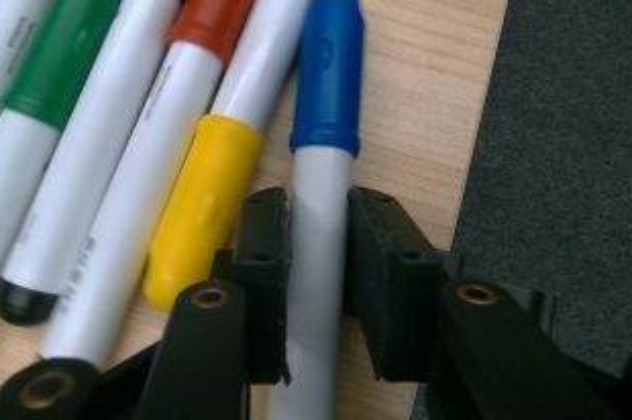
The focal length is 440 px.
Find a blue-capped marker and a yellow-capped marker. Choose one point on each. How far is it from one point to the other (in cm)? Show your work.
Blue-capped marker: at (327, 80), depth ~ 9.3 cm
Yellow-capped marker: at (204, 200), depth ~ 10.4 cm
Offset in the image plane ~ 3.8 cm
Depth offset = 10.4 - 9.3 = 1.1 cm
Straight-line distance = sqrt(offset in the image plane**2 + depth offset**2) = sqrt(3.8**2 + 1.1**2) = 4.0 cm
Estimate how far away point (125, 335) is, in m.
0.111
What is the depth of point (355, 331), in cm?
10.2
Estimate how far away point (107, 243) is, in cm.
10.4
